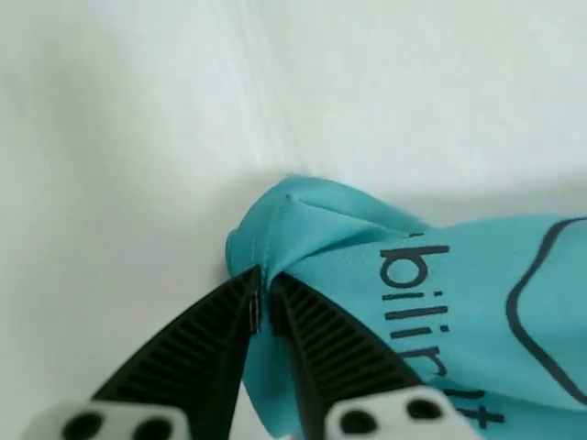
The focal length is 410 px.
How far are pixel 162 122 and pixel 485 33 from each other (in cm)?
13.7

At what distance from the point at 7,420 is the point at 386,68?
0.26 meters

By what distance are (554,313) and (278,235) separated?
9.7cm

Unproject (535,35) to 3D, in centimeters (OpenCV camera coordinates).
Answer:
(8.9, -6.8, 15.1)

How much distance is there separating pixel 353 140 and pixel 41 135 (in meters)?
0.15

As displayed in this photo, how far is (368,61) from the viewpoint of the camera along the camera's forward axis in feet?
0.54

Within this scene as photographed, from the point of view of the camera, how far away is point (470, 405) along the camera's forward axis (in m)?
0.15

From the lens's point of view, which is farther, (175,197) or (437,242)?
(175,197)

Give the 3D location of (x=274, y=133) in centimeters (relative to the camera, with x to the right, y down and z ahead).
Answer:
(-0.8, -3.7, 17.7)

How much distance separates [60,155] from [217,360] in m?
0.16

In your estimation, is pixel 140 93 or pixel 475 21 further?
pixel 140 93

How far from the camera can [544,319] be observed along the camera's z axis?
5.54 inches

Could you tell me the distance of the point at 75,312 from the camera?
20.7 cm

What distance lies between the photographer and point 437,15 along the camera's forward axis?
159 millimetres

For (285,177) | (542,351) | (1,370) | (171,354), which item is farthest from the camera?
(1,370)

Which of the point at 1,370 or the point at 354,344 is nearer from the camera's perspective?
the point at 354,344

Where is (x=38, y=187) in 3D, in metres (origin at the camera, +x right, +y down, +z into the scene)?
(-0.126, -0.016, 0.206)

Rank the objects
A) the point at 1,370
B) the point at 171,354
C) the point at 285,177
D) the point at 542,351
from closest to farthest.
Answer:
the point at 171,354 → the point at 542,351 → the point at 285,177 → the point at 1,370

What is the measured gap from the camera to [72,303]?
0.21 meters

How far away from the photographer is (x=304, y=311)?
11.3 centimetres

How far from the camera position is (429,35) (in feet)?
0.53

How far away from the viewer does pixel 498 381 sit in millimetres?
144

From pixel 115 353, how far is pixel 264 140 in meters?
0.13
